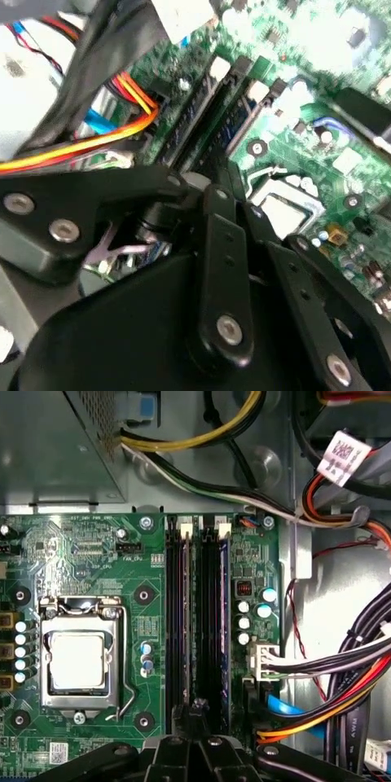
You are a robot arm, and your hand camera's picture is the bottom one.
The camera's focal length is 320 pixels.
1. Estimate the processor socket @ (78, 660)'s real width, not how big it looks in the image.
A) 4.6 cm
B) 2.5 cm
A) 4.6 cm
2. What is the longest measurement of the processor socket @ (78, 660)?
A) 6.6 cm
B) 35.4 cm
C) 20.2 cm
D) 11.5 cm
A) 6.6 cm
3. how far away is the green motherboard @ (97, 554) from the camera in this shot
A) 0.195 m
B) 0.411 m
A) 0.195 m
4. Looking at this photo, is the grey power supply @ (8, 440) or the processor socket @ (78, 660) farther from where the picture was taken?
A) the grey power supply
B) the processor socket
B) the processor socket
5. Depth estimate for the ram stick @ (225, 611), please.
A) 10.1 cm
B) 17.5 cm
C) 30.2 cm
B) 17.5 cm
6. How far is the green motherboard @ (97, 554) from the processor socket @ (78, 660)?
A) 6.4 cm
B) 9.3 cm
A) 6.4 cm
